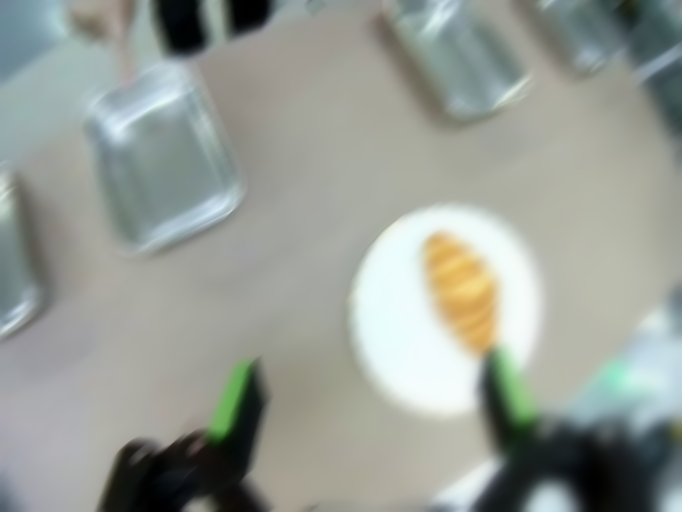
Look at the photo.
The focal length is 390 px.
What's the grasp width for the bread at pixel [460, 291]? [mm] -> Roughly 68 millimeters.
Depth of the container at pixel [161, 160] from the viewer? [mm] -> Roughly 380 millimeters.
